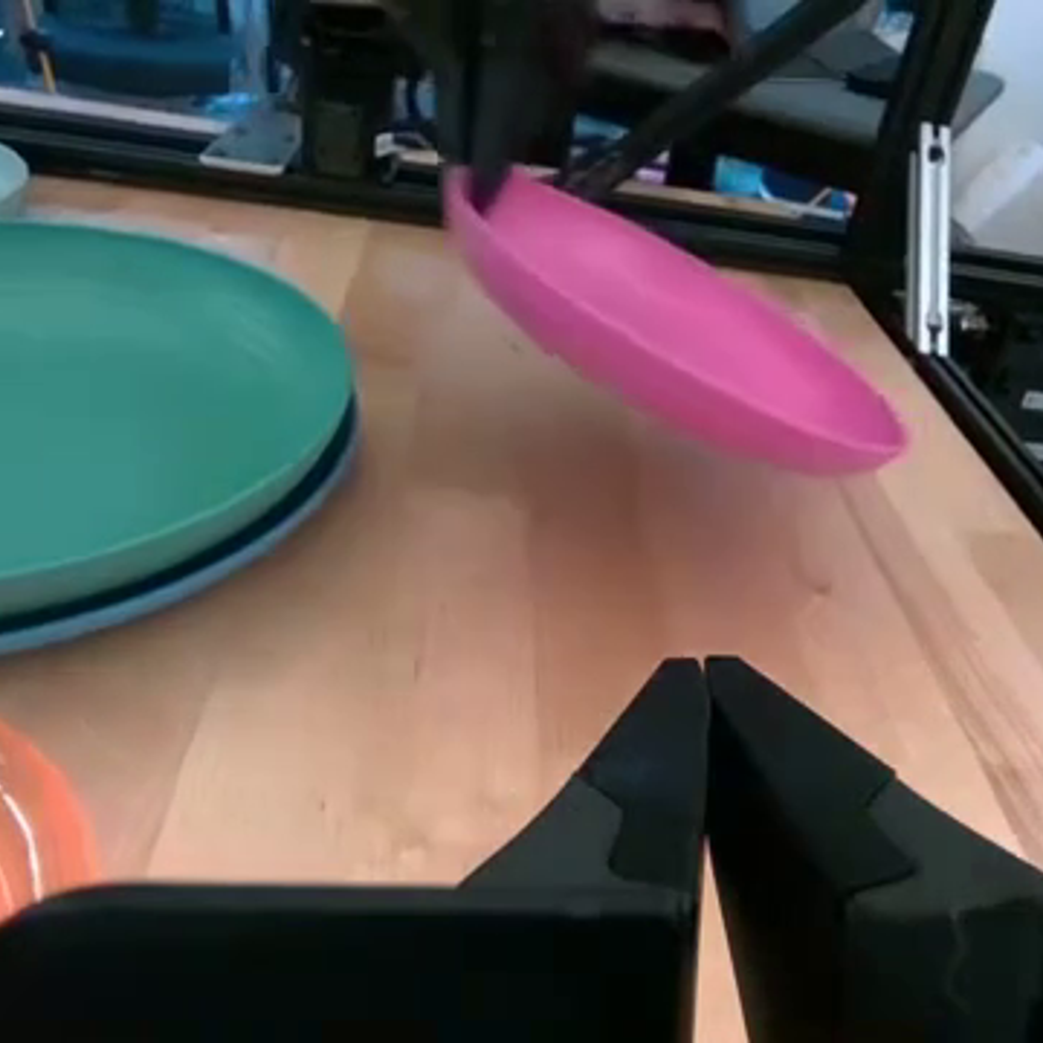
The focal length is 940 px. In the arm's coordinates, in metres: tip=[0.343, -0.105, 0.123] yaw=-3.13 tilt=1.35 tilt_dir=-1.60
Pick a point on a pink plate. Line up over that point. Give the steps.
Pink plate: at (653, 291)
Going straight down, the gripper lands: below the picture
Gap right in the picture ≈ 0.018 m
Gap up in the picture ≈ 0.305 m
Picture right, in the arm's axes = (cos(yaw), sin(yaw)) = (cos(-3.13), sin(-3.13)) = (-1.000, -0.012)
Picture up, in the arm's axes = (-sin(yaw), cos(yaw)) = (0.012, -1.000)
Move = gap right · picture right + gap up · picture up = 0.018 · (-1.000, -0.012) + 0.305 · (0.012, -1.000) = (-0.014, -0.305) m
Goal = tip + move = (0.343, -0.105) + (-0.014, -0.305) = (0.329, -0.410) m
Length of the move = √((-0.014)² + (-0.305)²) = 0.305 m
Lined up before moving (within 0.02 m)? 0.305 ≥ 0.02, so no
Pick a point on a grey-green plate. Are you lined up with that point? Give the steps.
Grey-green plate: at (4, 407)
Going straight down, the gripper lands: below the picture
Gap right in the picture ≈ -0.218 m
Gap up in the picture ≈ 0.234 m
Picture right, in the arm's axes = (cos(yaw), sin(yaw)) = (cos(-3.13), sin(-3.13)) = (-1.000, -0.012)
Picture up, in the arm's axes = (-sin(yaw), cos(yaw)) = (0.012, -1.000)
Move = gap right · picture right + gap up · picture up = -0.218 · (-1.000, -0.012) + 0.234 · (0.012, -1.000) = (0.221, -0.231) m
Goal = tip + move = (0.343, -0.105) + (0.221, -0.231) = (0.564, -0.336) m
Length of the move = √(0.221² + (-0.231)²) = 0.320 m
Lined up (within 0.02 m)? 0.320 ≥ 0.02, so no
